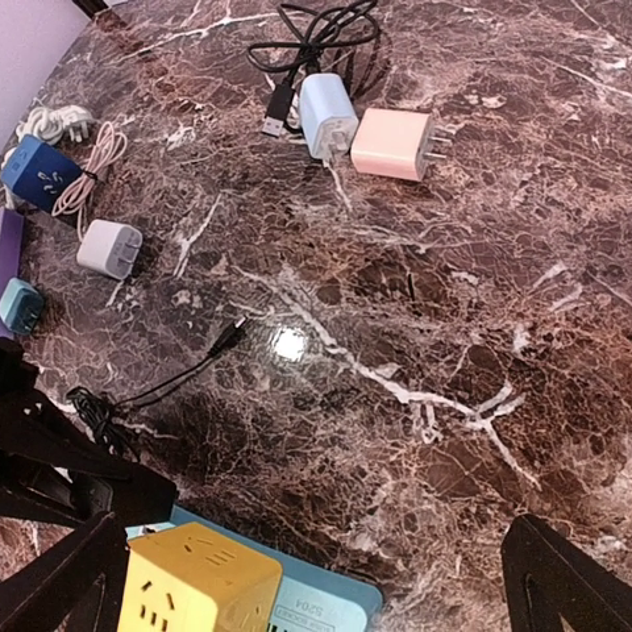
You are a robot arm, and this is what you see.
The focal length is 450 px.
Question: Does the white plug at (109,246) miss out on being the more distant of it and the yellow cube socket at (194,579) from the lens?
Answer: No.

Question: Suppose the camera were aimed squarely at the yellow cube socket. Which way, right or left, should it pan to center the blue power strip?
Answer: Right.

Question: If a robot told to pick up whichever of the blue power strip or the yellow cube socket is on the left grabbed the wrong one, which did it grab?
Answer: The blue power strip.

Question: From the camera's view, is it false that the white plug is to the left of the gripper?
Answer: No.

Question: If the white plug were moved to the opposite side of the gripper, would it then be to the left of the gripper from the camera's view?
Answer: No.

